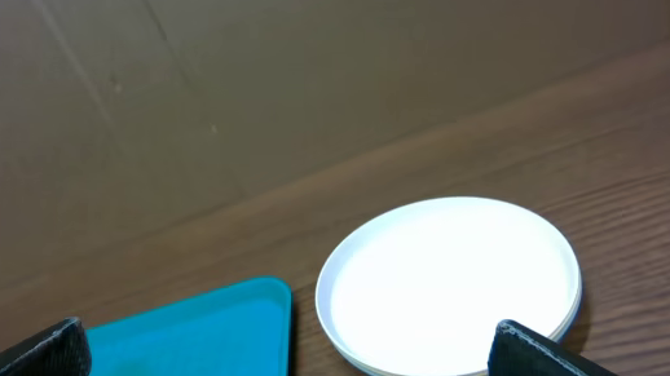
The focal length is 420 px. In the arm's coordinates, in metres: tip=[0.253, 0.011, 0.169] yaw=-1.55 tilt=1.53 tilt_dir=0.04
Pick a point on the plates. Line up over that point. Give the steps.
Plates: pixel (449, 282)
Spot straight below the gripper: below the picture
Error right in the picture ≈ 0.060 m
Error up in the picture ≈ 0.194 m
Picture right, in the arm's axes = (cos(yaw), sin(yaw)) = (cos(-1.55), sin(-1.55)) = (0.021, -1.000)
Picture up, in the arm's axes = (-sin(yaw), cos(yaw)) = (1.000, 0.021)
Move = error right × picture right + error up × picture up = 0.060 × (0.021, -1.000) + 0.194 × (1.000, 0.021) = (0.195, -0.056) m
Goal = tip + move = (0.253, 0.011) + (0.195, -0.056) = (0.448, -0.045) m
Length of the move = √(0.195² + (-0.056)²) = 0.203 m
Lined up already (within 0.02 m)? 0.203 ≥ 0.02, so no
